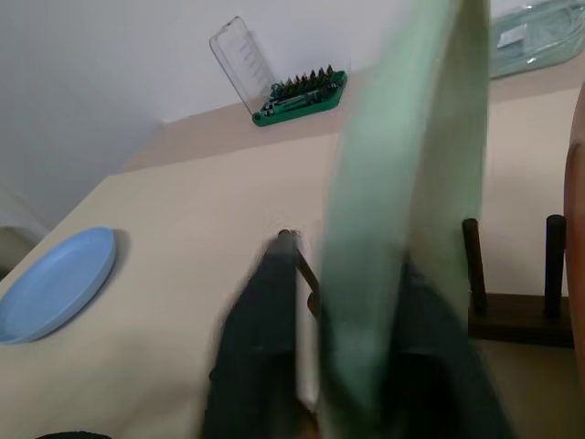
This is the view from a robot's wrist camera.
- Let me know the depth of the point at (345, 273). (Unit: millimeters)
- roughly 68 mm
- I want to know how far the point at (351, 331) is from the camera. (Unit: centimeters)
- roughly 6.4 cm
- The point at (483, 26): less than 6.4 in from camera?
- yes
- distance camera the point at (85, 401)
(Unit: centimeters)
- roughly 33.5 cm
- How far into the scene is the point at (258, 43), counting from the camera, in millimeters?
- roughly 651 mm
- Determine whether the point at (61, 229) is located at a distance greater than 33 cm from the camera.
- yes
